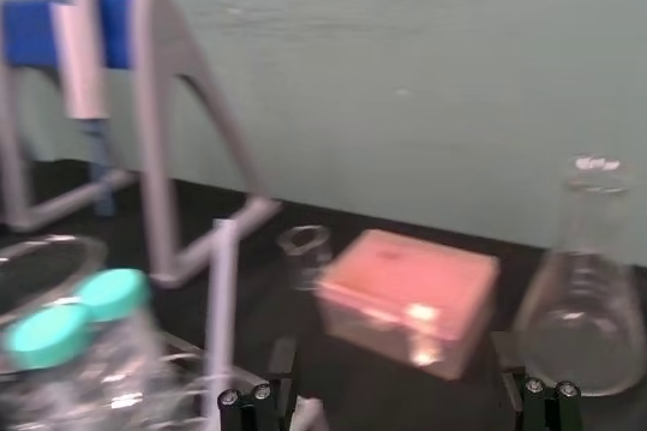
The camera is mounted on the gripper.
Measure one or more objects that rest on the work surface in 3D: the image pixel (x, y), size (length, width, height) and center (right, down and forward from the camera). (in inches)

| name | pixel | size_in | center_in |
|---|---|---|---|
| pink pipette tip box | [427, 306] | [4.6, 3.3, 2.1] | [2.7, 2.7, 14.8] |

